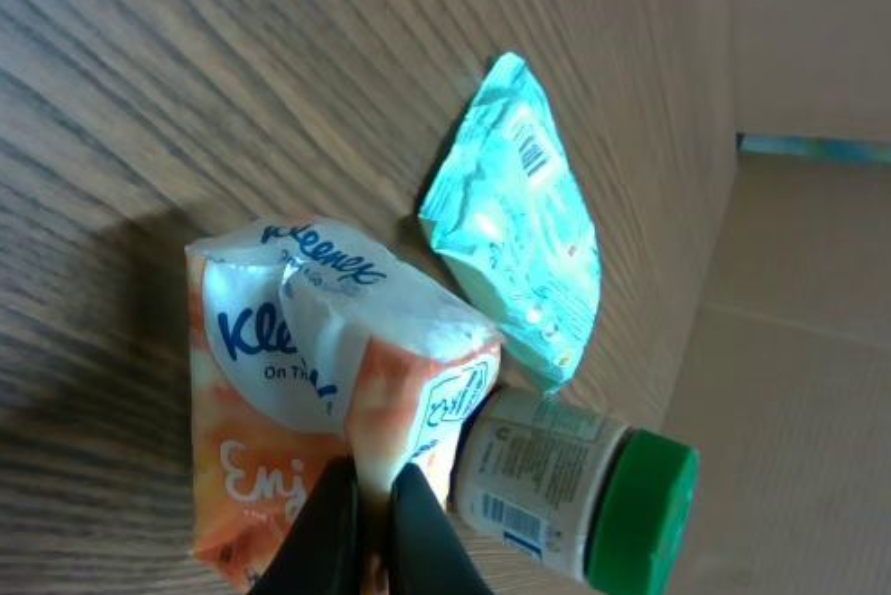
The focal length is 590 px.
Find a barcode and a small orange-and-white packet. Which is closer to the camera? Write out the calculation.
Barcode: pixel (521, 521), depth ≈ 23.2 cm
Small orange-and-white packet: pixel (344, 357), depth ≈ 8.7 cm
Compare the depths: 8.7 < 23.2
Closer to the camera: small orange-and-white packet
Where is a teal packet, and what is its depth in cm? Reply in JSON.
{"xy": [505, 221], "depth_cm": 19.9}
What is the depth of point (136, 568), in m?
0.13
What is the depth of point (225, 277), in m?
0.10
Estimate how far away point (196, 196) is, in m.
0.13
